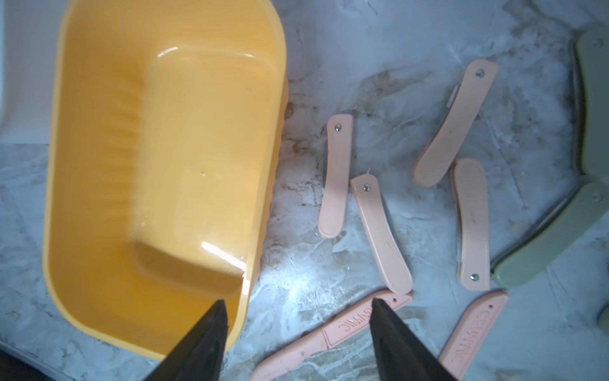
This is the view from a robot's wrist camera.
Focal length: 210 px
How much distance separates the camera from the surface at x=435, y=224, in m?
The camera is 0.182 metres from the surface at x=435, y=224.

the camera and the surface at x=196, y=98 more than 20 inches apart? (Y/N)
N

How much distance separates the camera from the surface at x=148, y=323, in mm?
Roughly 163 millimetres from the viewpoint.

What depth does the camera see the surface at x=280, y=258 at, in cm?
20.3 centimetres.

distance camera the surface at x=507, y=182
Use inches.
The camera is 6.7 inches from the surface at x=507, y=182.

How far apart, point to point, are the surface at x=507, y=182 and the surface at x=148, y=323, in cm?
~30.1 centimetres

